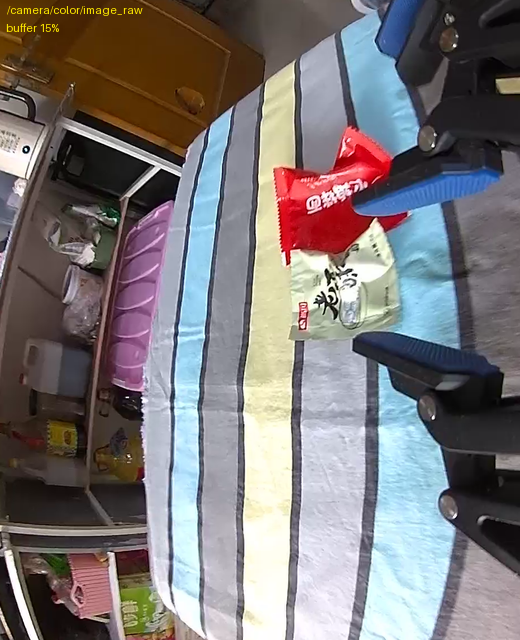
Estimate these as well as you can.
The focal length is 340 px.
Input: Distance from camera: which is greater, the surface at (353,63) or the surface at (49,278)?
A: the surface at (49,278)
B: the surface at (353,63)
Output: A
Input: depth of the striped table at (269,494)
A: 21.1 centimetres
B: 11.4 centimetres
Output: A
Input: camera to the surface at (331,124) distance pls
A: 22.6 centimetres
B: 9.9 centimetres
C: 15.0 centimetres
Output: A
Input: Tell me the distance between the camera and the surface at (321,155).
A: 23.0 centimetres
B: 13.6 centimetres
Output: A
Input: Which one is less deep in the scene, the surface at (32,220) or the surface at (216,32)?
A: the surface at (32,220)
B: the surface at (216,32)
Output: A
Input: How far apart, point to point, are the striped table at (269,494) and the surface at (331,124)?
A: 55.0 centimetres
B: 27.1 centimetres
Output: B
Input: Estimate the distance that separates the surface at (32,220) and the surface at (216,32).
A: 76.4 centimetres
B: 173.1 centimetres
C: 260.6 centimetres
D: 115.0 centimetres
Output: D
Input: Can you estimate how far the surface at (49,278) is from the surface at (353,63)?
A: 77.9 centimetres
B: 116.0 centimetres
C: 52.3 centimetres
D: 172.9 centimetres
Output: B
